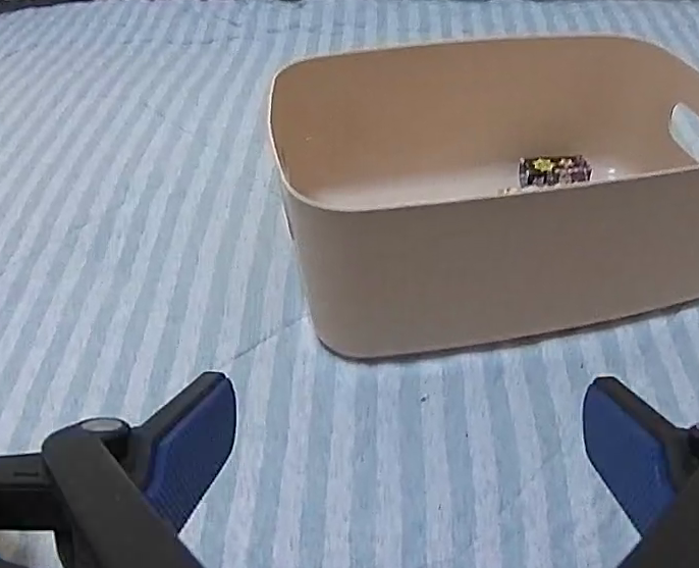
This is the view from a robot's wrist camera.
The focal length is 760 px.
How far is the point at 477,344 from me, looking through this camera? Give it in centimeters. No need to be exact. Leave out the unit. 44
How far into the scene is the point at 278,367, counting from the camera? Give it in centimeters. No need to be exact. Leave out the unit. 43
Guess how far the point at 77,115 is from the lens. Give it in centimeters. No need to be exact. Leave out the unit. 66
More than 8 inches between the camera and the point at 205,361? yes
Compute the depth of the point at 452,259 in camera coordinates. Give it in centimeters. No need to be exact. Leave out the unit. 38
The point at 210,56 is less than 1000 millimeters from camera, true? yes
